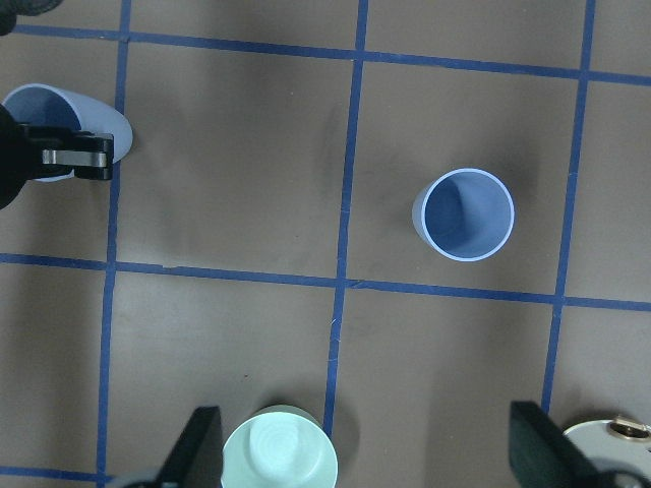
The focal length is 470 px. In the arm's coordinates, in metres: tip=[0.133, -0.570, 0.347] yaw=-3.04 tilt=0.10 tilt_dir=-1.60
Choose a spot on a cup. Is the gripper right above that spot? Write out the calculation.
Cup: pixel (464, 212)
Going straight down, the gripper lands at: (336, 293)
Gap right in the image ≈ 0.135 m
Gap up in the image ≈ 0.083 m
Image right, in the arm's axes = (cos(yaw), sin(yaw)) = (cos(-3.04), sin(-3.04)) = (-0.995, -0.101)
Image up, in the arm's axes = (-sin(yaw), cos(yaw)) = (0.101, -0.995)
Move = gap right × image right + gap up × image up = 0.135 × (-0.995, -0.101) + 0.083 × (0.101, -0.995) = (-0.126, -0.096) m
Goal = tip + move = (0.133, -0.570) + (-0.126, -0.096) = (0.007, -0.666) m
Length of the move = √((-0.126)² + (-0.096)²) = 0.158 m
Lined up (within 0.02 m)? 0.158 ≥ 0.02, so no
